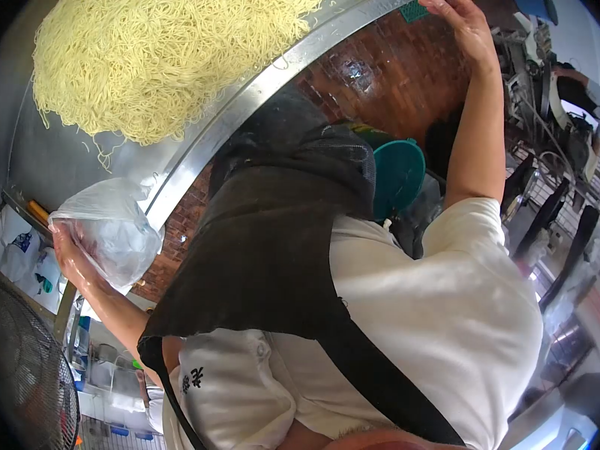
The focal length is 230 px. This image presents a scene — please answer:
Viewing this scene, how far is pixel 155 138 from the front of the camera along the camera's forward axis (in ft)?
1.31

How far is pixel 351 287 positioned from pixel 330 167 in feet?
0.85

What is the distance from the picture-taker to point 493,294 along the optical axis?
5.08 inches

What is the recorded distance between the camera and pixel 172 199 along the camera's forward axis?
0.48 m

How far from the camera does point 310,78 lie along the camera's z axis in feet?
3.66

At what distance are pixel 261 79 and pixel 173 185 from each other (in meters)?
0.30

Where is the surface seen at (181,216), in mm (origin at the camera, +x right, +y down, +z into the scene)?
(-278, -21, 492)

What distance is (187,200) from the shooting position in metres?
0.48

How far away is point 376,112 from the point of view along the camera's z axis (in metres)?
1.34

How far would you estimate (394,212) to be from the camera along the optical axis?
3.880 feet

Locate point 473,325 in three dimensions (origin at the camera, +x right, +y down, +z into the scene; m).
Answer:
(0.123, 0.071, 0.118)

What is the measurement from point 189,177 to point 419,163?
1.01m

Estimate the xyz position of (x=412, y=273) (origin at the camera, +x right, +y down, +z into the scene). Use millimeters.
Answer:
(86, 37, 161)

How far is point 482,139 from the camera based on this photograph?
0.812ft

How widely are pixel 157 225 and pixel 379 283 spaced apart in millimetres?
528

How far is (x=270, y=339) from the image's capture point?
16.9 cm
